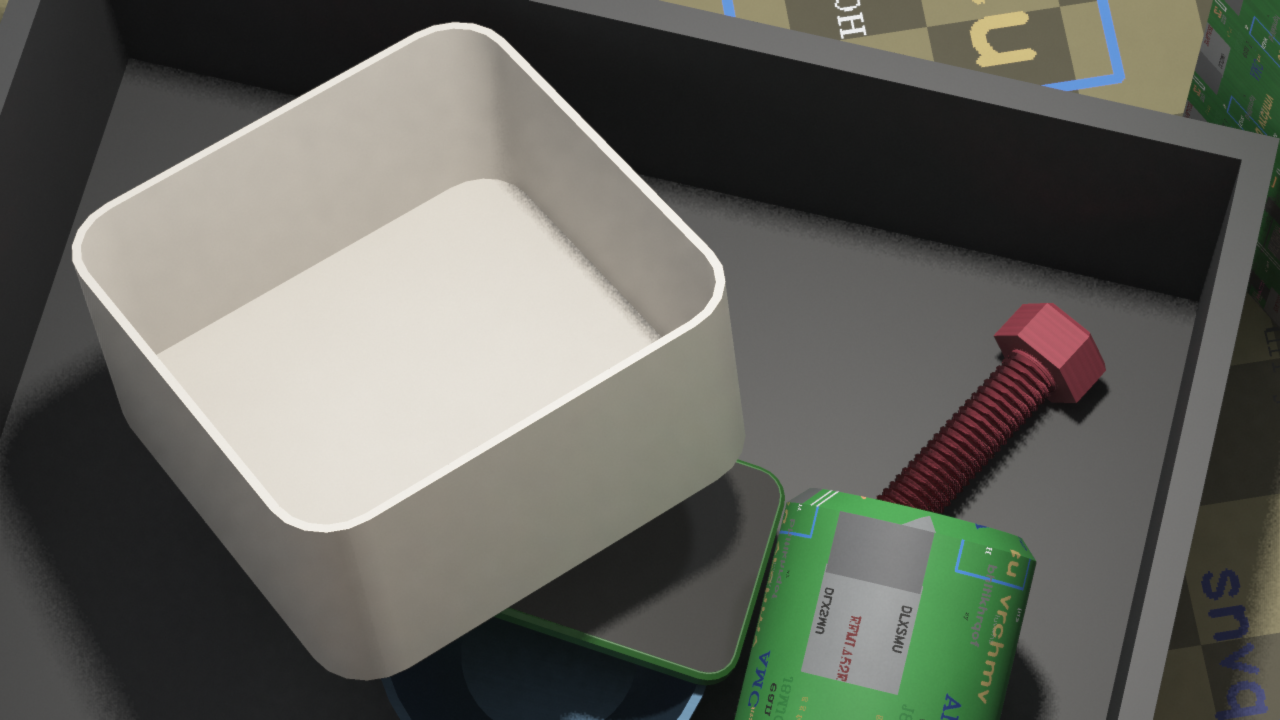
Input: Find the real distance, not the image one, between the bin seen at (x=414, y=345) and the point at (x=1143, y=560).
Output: Around 25 cm, point to point.
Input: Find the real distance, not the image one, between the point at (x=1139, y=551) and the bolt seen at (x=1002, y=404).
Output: Around 7 cm, point to point.
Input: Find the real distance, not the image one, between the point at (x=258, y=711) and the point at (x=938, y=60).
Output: Around 33 cm, point to point.
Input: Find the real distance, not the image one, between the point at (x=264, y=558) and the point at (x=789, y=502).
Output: Around 16 cm, point to point.
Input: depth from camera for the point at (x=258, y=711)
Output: 125 cm.
